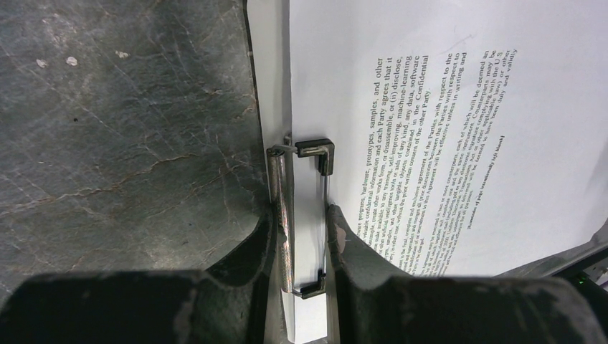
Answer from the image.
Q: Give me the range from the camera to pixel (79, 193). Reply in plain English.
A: Roughly 11.1 cm from the viewpoint.
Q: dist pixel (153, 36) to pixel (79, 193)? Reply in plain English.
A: Straight line: 6.2 cm.
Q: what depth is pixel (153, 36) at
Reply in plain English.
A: It's roughly 9.7 cm from the lens.
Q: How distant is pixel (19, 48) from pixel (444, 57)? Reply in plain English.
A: I'd say 15.2 cm.
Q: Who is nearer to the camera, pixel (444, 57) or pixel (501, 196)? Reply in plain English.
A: It's pixel (444, 57).
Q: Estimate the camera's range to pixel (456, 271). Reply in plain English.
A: 24.3 cm or so.
